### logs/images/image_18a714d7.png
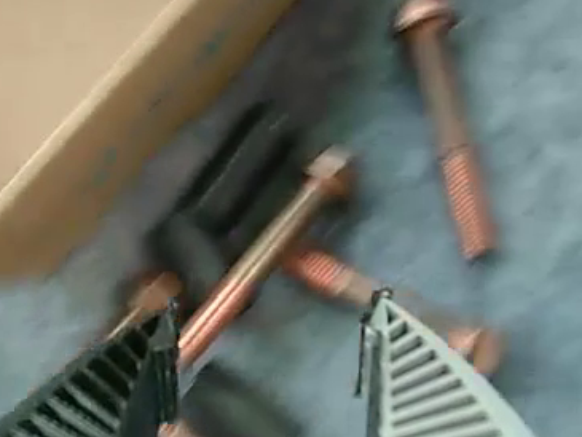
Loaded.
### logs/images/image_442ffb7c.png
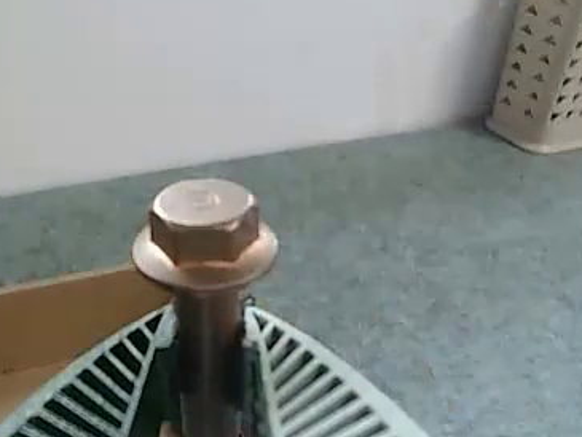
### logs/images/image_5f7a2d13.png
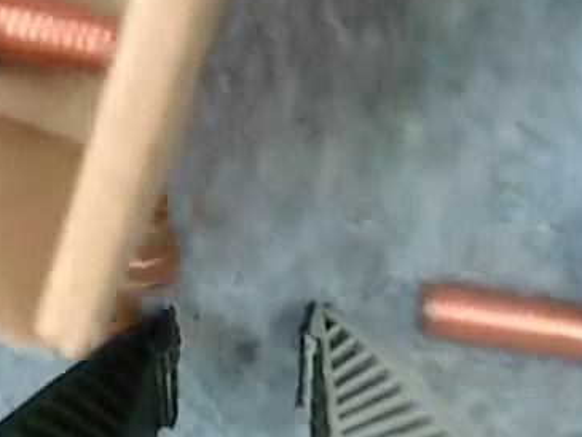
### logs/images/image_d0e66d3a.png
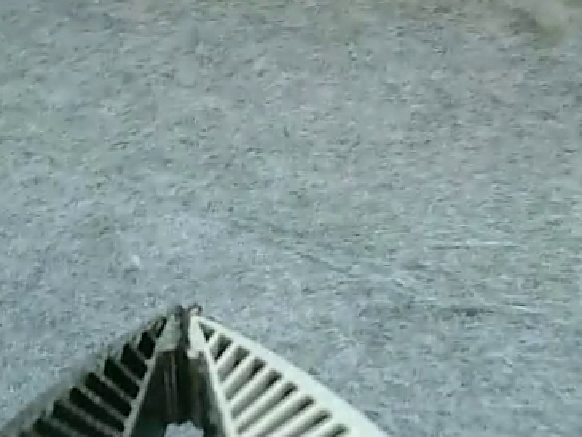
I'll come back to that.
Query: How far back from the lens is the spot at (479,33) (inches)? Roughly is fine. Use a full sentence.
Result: In camera coordinates, the spot at (479,33) has a depth of 13 in.
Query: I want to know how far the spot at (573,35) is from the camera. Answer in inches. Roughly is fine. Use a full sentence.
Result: The spot at (573,35) has a depth from the camera of 12 in.
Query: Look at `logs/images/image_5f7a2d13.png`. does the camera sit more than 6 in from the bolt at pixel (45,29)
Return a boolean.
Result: False
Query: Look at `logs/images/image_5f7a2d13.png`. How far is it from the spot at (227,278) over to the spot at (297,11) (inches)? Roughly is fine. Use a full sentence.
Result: From the spot at (227,278) to the spot at (297,11) it is 2 in.
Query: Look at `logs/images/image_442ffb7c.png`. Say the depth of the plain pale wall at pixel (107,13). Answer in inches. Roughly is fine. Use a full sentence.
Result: The camera's distance to the plain pale wall at pixel (107,13) comes out to 18 in.
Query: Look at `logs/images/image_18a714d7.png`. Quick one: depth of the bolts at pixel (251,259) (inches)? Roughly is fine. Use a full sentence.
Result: Looking through the camera, the bolts at pixel (251,259) are about 8 in away.
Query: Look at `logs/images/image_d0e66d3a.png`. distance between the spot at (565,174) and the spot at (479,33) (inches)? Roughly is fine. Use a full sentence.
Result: The distance from the spot at (565,174) to the spot at (479,33) is 3 in.
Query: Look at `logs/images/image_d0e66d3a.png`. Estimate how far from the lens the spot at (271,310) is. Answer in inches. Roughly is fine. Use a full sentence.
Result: The estimated depth of the spot at (271,310) from the camera is 9 in.
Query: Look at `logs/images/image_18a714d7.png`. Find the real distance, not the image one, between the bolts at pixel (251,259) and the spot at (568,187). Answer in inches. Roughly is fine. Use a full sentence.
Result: The vector from the bolts at pixel (251,259) to the spot at (568,187) has a length of 4 in.
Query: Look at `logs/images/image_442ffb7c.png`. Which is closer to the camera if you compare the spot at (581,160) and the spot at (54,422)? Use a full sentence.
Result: From the camera's viewpoint, the closer of the spot at (581,160) and the spot at (54,422) is the spot at (54,422).
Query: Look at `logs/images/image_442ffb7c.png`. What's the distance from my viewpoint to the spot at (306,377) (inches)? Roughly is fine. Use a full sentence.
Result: The camera sees the spot at (306,377) at a depth of 4 in.
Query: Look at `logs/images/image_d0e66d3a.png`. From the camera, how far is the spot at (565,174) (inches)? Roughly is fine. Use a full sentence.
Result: The camera is separated from the spot at (565,174) by 10 in.
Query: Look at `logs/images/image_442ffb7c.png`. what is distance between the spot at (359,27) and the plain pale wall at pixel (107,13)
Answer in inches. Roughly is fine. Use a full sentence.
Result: The distance of the spot at (359,27) from the plain pale wall at pixel (107,13) is about 8 in.
